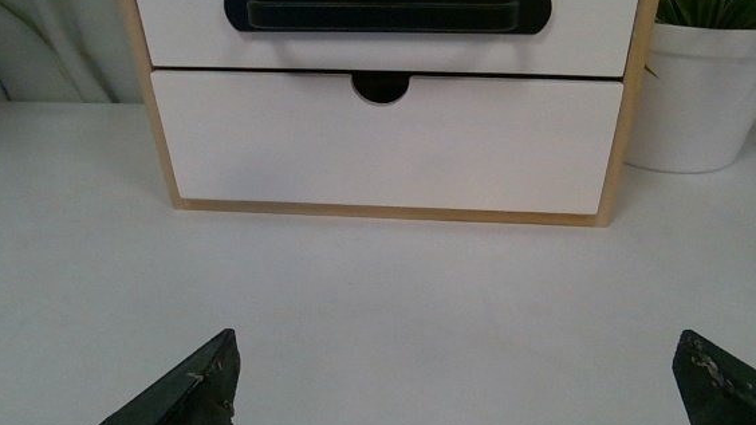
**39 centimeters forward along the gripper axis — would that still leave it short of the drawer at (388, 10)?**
no

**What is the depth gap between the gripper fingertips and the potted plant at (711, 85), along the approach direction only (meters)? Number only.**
0.361

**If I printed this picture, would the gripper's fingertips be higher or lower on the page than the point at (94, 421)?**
higher

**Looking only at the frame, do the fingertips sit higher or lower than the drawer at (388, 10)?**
lower

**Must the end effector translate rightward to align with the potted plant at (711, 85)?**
yes

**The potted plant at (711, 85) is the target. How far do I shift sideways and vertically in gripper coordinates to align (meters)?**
right 0.245; down 0.050

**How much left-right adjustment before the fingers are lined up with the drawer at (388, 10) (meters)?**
left 0.018

